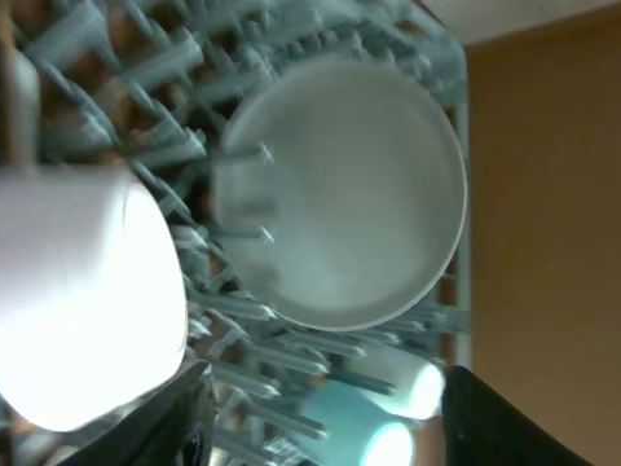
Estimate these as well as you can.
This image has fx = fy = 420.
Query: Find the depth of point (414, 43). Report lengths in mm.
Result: About 484 millimetres
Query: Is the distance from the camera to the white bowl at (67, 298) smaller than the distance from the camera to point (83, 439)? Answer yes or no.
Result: Yes
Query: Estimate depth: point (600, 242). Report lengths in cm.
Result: About 49.0 centimetres
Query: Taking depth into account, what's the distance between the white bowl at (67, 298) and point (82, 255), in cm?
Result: About 1.8 centimetres
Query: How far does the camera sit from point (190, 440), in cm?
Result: About 8.1 centimetres
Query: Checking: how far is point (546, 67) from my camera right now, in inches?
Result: About 21.4 inches
